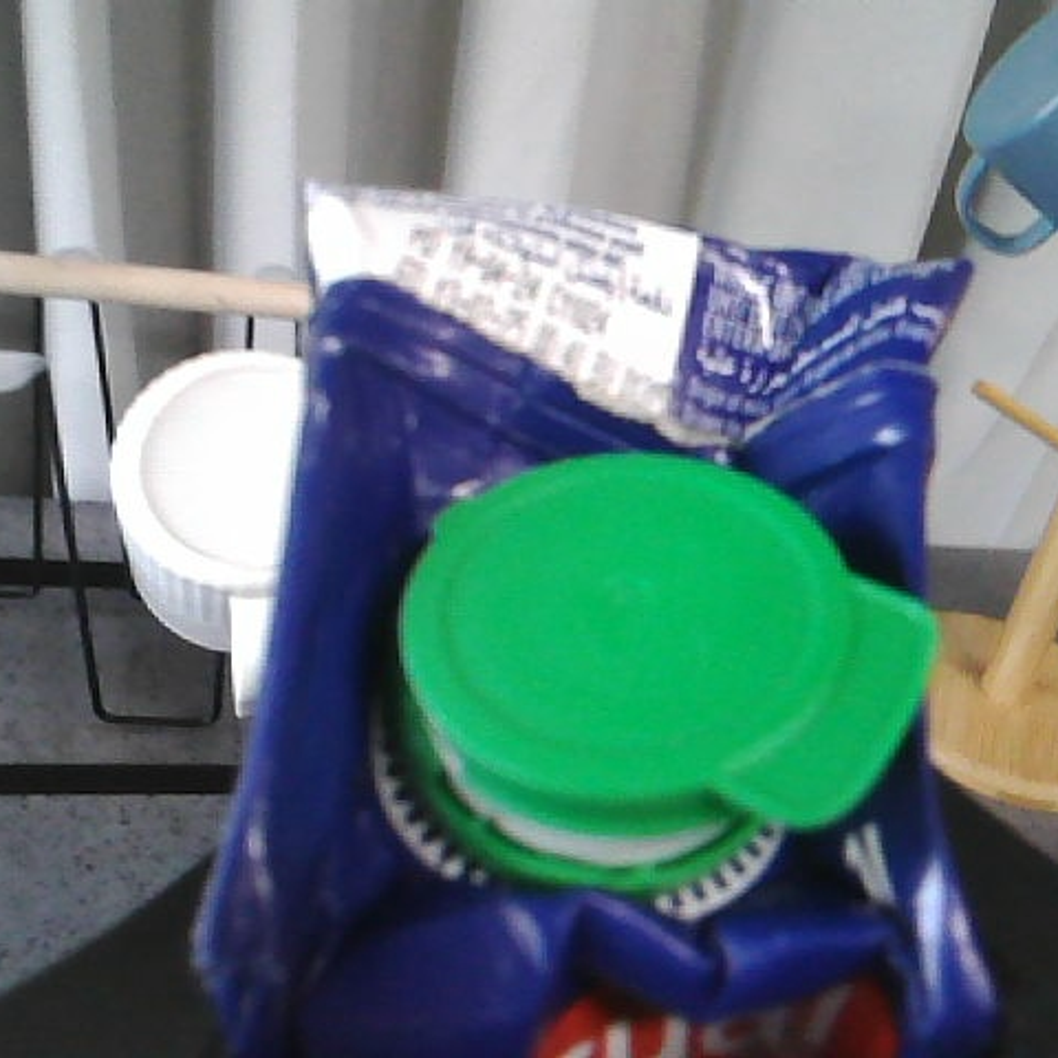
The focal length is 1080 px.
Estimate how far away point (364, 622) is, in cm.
7.4
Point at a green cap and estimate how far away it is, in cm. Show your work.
Pixel: (653, 666)
Endpoints: (404, 670), (926, 670)
Span in pixels = 926 - 404 = 522 px
Physical span ≈ 3.4 cm
Depth = focal length × physical span / span in pixels = 1080 × 3.4 / 522 = 7.0 cm
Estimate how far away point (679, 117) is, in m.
0.50
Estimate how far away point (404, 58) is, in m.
0.48
